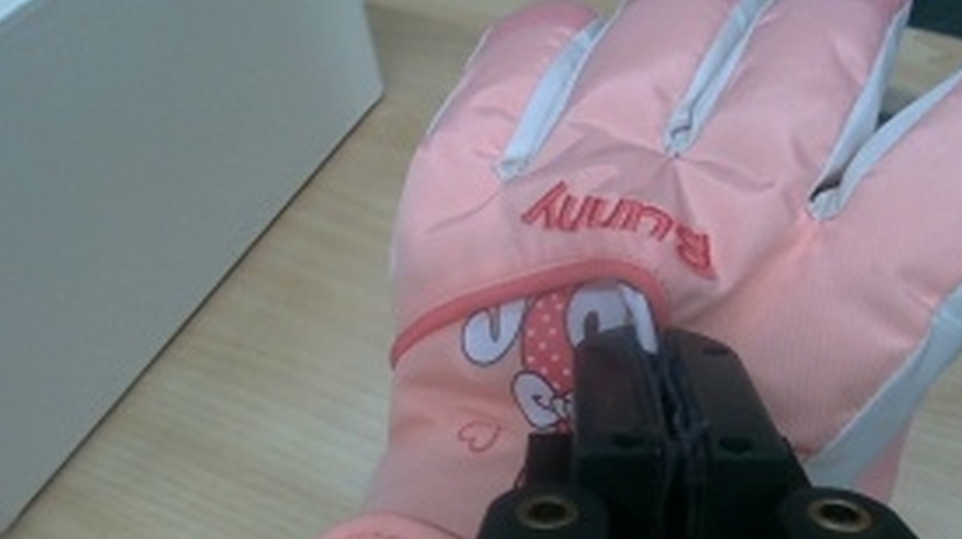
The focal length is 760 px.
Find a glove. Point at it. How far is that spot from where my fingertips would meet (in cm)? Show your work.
Where the fingertips would meet: at (632, 404), depth ≈ 11.2 cm
Glove: at (662, 180), depth ≈ 14.4 cm
Ahead = object depth − fingertip depth = 14.4 − 11.2 = 3.2 cm
Right of the fingertips ≈ 0.8 cm
Down from the fingertips ≈ -4.0 cm
Straight-line distance = √(ahead² + right² + down²) = √(3.2² + 0.8² + (-4.0)²) = 5.2 cm
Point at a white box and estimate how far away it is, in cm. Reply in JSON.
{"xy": [103, 92], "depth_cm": 25.8}
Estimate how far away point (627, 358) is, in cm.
10.8
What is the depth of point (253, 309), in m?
0.34
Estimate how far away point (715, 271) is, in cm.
13.3
